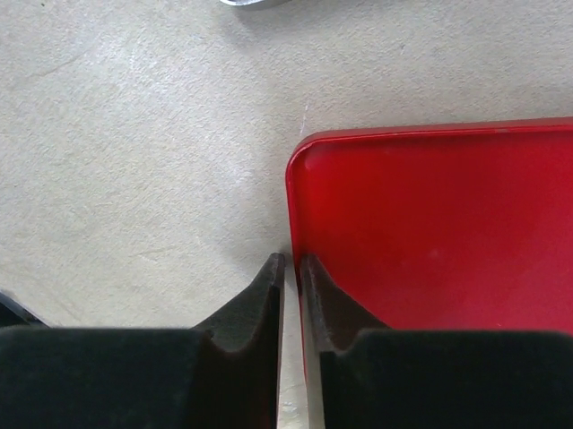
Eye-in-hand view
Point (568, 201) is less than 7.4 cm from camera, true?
Nope.
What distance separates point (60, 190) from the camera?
14.7 cm.
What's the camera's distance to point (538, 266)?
14.2 cm.
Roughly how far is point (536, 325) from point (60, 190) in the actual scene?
19.4 cm.
